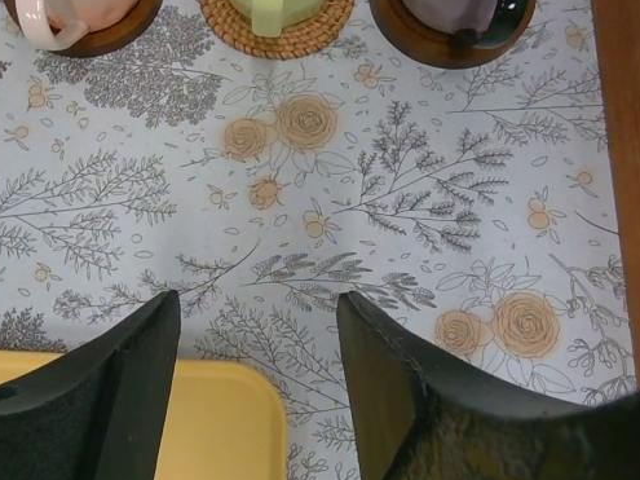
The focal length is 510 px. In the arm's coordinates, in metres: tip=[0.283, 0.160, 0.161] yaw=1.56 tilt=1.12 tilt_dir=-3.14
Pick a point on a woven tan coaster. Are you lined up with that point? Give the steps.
Woven tan coaster: pixel (305, 38)
Where the gripper would land if lowered straight down: (269, 335)
Offset right in the image: about 0.025 m
Offset up in the image: about 0.192 m
Image right, in the arm's axes = (cos(yaw), sin(yaw)) = (cos(1.56), sin(1.56)) = (0.011, 1.000)
Image up, in the arm's axes = (-sin(yaw), cos(yaw)) = (-1.000, 0.011)
Move = offset right * image right + offset up * image up = 0.025 * (0.011, 1.000) + 0.192 * (-1.000, 0.011) = (-0.192, 0.027) m
Goal = tip + move = (0.283, 0.160) + (-0.192, 0.027) = (0.091, 0.187) m
Distance to move = sqrt((-0.192)^2 + 0.027^2) = 0.194 m
Lined up (within 0.02 m)? 0.194 >= 0.02, so no
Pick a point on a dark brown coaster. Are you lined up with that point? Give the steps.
Dark brown coaster: pixel (429, 47)
Where the gripper would land if lowered straight down: (269, 335)
Offset right in the image: about 0.105 m
Offset up in the image: about 0.182 m
Image right, in the arm's axes = (cos(yaw), sin(yaw)) = (cos(1.56), sin(1.56)) = (0.011, 1.000)
Image up, in the arm's axes = (-sin(yaw), cos(yaw)) = (-1.000, 0.011)
Move = offset right * image right + offset up * image up = 0.105 * (0.011, 1.000) + 0.182 * (-1.000, 0.011) = (-0.181, 0.107) m
Goal = tip + move = (0.283, 0.160) + (-0.181, 0.107) = (0.102, 0.267) m
Distance to move = sqrt((-0.181)^2 + 0.107^2) = 0.210 m
Lined up (within 0.02 m)? 0.210 >= 0.02, so no
